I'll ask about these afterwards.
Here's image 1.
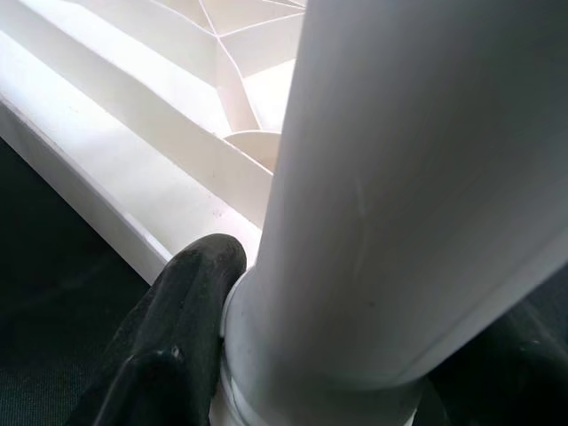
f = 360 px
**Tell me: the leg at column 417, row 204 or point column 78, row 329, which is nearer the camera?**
the leg at column 417, row 204

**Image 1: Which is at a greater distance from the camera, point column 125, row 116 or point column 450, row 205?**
point column 125, row 116

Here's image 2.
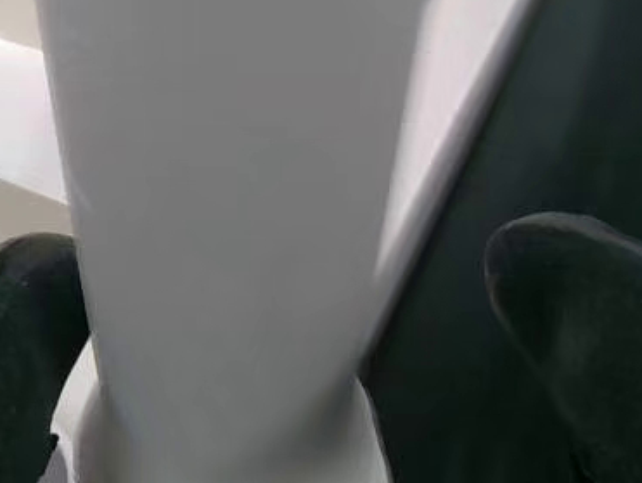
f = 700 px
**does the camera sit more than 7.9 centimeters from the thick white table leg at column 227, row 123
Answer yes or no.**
no

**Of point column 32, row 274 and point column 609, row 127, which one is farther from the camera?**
point column 609, row 127

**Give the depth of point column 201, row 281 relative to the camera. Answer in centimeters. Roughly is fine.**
around 6 centimeters

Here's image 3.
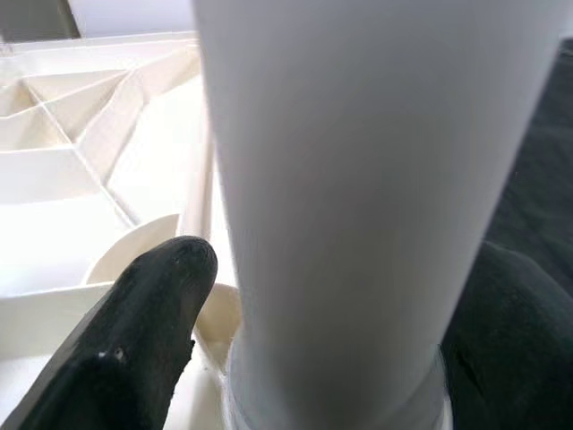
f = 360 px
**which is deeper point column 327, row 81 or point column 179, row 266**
point column 179, row 266

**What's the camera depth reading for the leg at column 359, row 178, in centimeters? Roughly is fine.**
around 4 centimeters

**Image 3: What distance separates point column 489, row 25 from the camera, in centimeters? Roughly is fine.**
around 4 centimeters

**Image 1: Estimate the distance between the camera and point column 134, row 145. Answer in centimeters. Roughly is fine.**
around 20 centimeters

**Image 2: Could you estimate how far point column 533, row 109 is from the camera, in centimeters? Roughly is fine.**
around 24 centimeters

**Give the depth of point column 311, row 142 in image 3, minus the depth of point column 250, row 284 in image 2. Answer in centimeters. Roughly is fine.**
-2 centimeters

